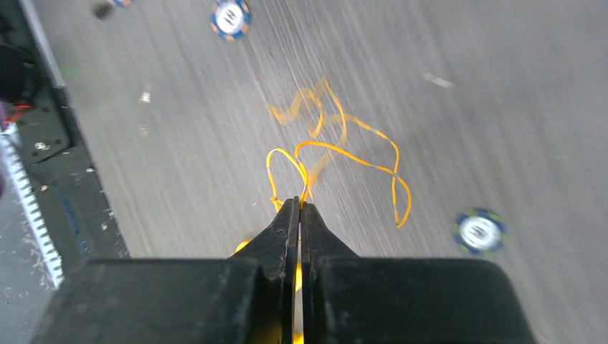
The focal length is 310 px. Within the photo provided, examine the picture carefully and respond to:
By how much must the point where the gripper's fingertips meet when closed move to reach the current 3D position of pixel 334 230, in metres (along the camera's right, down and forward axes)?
(0.030, 0.038, 0.147)

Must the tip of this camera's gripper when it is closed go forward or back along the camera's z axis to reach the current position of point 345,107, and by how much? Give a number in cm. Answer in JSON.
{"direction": "forward", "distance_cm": 13.2}

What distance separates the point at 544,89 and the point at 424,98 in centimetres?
8.9

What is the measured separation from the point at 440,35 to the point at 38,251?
52.1 cm

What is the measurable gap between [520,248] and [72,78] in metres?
0.49

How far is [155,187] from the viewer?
1.122 ft

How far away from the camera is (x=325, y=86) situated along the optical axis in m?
0.28

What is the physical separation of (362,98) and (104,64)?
0.29m

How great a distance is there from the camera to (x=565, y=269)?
251mm

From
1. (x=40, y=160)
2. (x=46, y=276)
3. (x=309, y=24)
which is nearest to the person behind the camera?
(x=309, y=24)

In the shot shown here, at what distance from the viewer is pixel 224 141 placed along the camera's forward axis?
1.034 ft

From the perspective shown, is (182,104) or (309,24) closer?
(309,24)

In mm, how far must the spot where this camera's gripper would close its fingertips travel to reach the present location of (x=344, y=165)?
145

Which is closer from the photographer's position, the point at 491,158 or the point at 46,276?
the point at 491,158

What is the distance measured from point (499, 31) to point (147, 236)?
1.307 feet

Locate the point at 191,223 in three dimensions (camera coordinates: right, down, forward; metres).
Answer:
(-0.124, 0.055, 0.335)

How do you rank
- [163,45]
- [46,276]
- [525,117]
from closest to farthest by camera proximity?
1. [525,117]
2. [163,45]
3. [46,276]

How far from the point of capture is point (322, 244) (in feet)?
0.30

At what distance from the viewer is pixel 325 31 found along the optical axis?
0.28 m

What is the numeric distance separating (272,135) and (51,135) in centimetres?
27.4

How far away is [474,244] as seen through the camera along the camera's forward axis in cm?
26.5

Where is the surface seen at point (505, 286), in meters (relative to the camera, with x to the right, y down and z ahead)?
(0.022, 0.012, 0.033)

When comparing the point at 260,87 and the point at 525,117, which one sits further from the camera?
the point at 260,87

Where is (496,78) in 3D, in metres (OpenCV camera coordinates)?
(0.154, -0.077, 0.249)

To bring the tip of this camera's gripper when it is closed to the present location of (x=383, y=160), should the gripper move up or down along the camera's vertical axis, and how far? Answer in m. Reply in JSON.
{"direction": "up", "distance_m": 0.028}

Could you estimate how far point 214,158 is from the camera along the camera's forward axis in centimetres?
32.0

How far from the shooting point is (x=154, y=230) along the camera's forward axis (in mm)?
349
